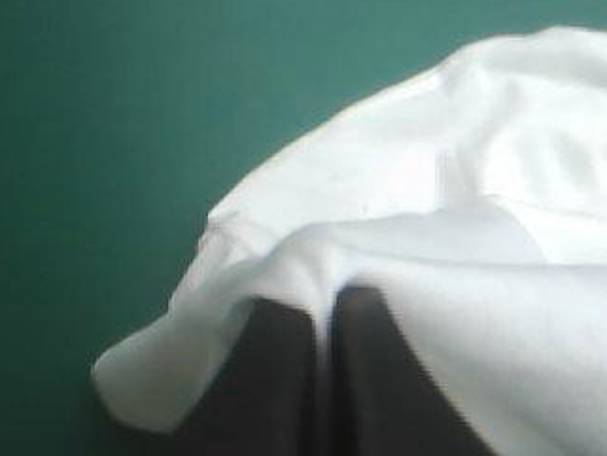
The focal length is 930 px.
Question: depth of the spot at column 208, row 159
Answer: 0.358 m

Question: Estimate the distance that separates the spot at column 208, row 159 and the spot at column 265, row 122.
Answer: 0.027 m

Question: For this image, is the camera closer to the spot at column 265, row 122 or not, when compared with the spot at column 275, row 453?
Answer: no

Question: does the spot at column 121, row 38 sit closer to the lens than the spot at column 269, row 424 does
Answer: no

Question: What depth would a depth sensor at the camera report for the spot at column 161, row 8?
Answer: 0.370 m

Question: Give me the depth of the spot at column 199, row 35.
Answer: 0.369 m

Question: How far is it from the spot at column 121, row 38 over to the spot at column 199, row 35?
Answer: 0.030 m

